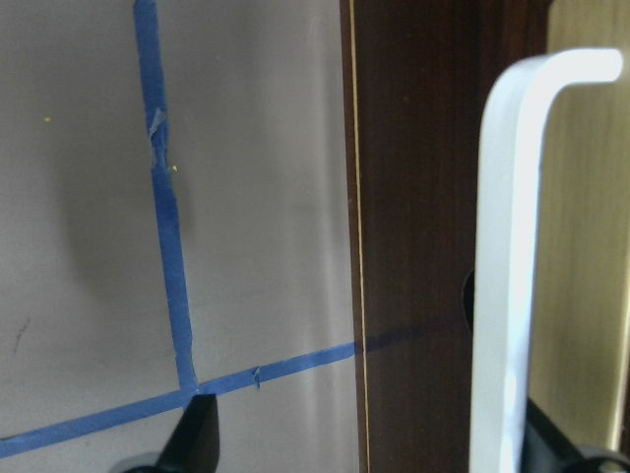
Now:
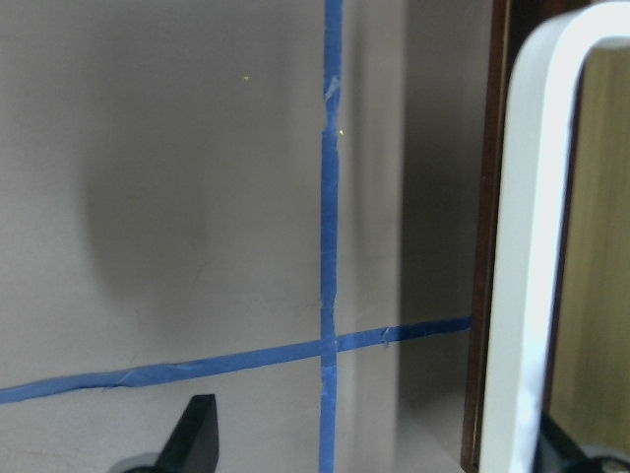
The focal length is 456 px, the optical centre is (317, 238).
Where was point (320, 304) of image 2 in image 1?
[174, 353]
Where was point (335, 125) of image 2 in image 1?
[165, 161]
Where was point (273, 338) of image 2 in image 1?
[121, 396]
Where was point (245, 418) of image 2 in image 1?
out of view
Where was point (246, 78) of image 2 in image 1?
[47, 119]
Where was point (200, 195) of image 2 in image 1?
[7, 253]
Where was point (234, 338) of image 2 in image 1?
[74, 402]
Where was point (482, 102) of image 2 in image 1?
[339, 122]
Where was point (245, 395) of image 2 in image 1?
[96, 460]
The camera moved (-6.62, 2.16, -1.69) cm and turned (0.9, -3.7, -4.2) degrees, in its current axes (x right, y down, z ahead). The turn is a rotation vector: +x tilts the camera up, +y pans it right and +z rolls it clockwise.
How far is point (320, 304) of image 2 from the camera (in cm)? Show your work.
Same point in image 1: (174, 353)
Lens distortion: small
Corrected for the turn = (174, 353) rotated by (-0.9, 3.7, 4.2) degrees = (197, 349)
Disparity in x = 197 − 320 = -123 px
Pixels from centre = 197 − 317 = -120 px
Depth = (focal length × move right − pixels from centre × move ahead) ÷ disparity = (456 × (-6.62) − (-120) × (-1.69)) ÷ (-123) = (-3018.72 − 202.8) ÷ (-123) = -3221.52 ÷ (-123) = 26.2 cm
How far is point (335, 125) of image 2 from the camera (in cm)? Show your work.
Same point in image 1: (165, 161)
Lens distortion: small
Corrected for the turn = (165, 161) rotated by (-0.9, 3.7, 4.2) degrees = (203, 160)
Disparity in x = 203 − 335 = -132 px
Pixels from centre = 203 − 317 = -114 px
Depth = (focal length × move right − pixels from centre × move ahead) ÷ disparity = (456 × (-6.62) − (-114) × (-1.69)) ÷ (-132) = (-3018.72 − 192.66) ÷ (-132) = -3211.38 ÷ (-132) = 24.3 cm
